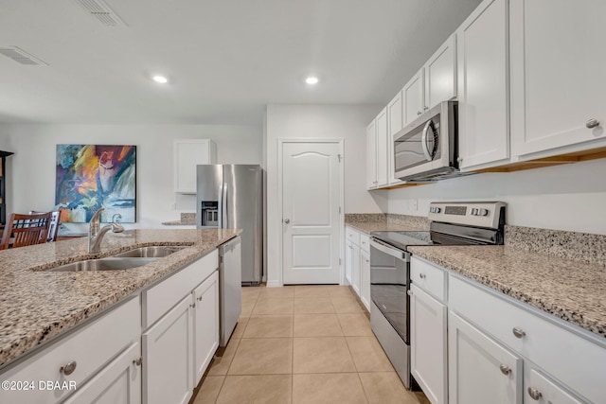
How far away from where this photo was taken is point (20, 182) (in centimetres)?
433

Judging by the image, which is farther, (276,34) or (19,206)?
(19,206)

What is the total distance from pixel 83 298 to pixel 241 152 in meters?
4.03

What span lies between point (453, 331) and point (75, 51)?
3501mm

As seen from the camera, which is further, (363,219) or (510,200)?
(363,219)

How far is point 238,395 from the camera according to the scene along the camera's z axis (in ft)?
4.97

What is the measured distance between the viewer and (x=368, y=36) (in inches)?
83.2

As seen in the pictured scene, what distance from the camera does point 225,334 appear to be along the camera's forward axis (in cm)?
191

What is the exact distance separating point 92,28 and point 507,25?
2748mm

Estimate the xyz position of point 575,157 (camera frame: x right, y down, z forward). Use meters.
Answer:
(1.15, -0.19, 1.09)

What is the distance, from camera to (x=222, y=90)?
10.2 ft

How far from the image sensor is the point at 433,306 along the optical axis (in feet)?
4.14

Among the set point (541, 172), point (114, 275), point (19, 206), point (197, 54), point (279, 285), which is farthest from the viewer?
point (19, 206)

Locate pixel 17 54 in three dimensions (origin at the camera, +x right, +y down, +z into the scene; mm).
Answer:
(-2588, -1339, 2342)

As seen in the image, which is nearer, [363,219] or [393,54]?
[393,54]

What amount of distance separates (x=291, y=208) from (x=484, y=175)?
225 cm

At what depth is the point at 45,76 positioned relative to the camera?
2.76m

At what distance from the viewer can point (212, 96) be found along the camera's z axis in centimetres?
327

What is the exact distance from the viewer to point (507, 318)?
0.83m

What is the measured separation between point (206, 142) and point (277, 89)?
5.52 ft

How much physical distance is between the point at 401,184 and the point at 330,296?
1.53 m

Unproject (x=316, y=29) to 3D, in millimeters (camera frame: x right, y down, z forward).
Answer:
(108, -1354, 2029)

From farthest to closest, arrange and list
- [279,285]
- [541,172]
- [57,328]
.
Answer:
[279,285] → [541,172] → [57,328]
